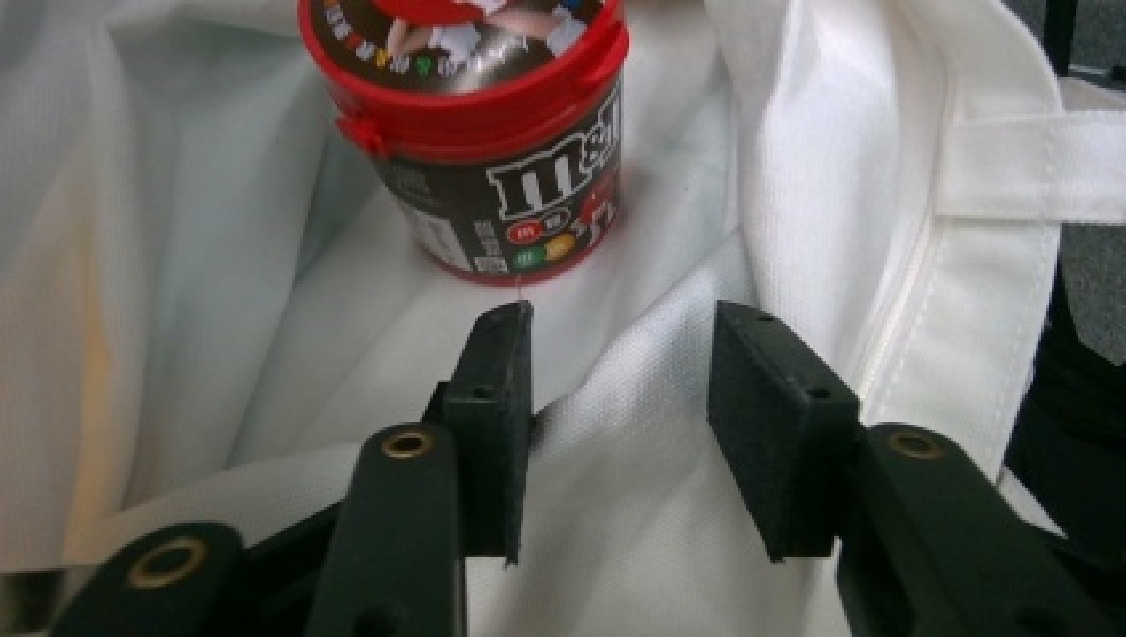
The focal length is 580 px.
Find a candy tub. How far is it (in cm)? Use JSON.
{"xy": [479, 126], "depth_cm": 10.5}
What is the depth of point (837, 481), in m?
0.07
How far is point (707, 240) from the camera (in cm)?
16.1
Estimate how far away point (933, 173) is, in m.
0.14
